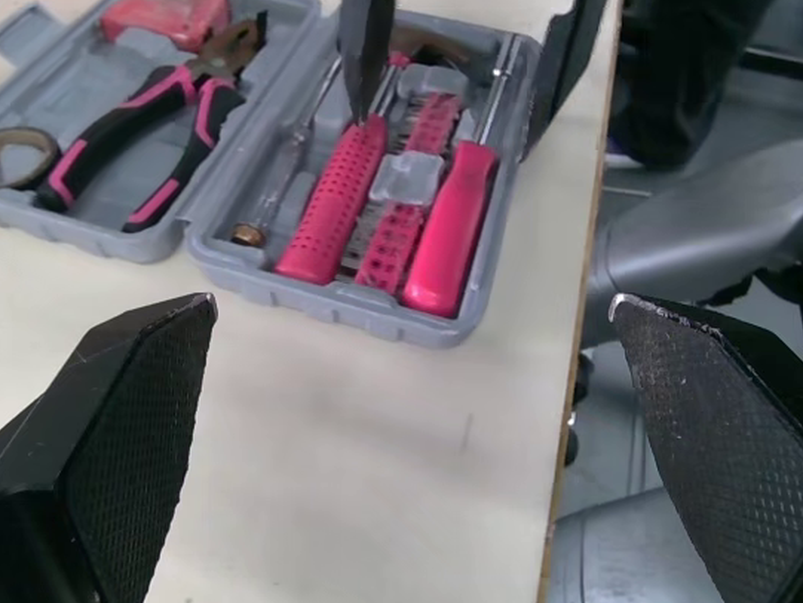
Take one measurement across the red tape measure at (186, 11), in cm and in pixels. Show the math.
Physical size ≈ 6.3 cm
Edges: (115, 2), (230, 18)
Apparent size = √((230 − 115)² + (18 − 2)²) = 116 px
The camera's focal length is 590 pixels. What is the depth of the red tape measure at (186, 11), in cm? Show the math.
Distance = focal length × physical size ÷ apparent size = 590 × 6.3 ÷ 116 = 32.0 cm
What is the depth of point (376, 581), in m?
0.172
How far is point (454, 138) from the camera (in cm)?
27.5
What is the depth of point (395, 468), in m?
0.192
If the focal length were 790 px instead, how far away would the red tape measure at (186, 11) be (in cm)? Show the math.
Distance = focal length × physical size ÷ apparent size = 790 × 6.3 ÷ 116 = 42.9 cm
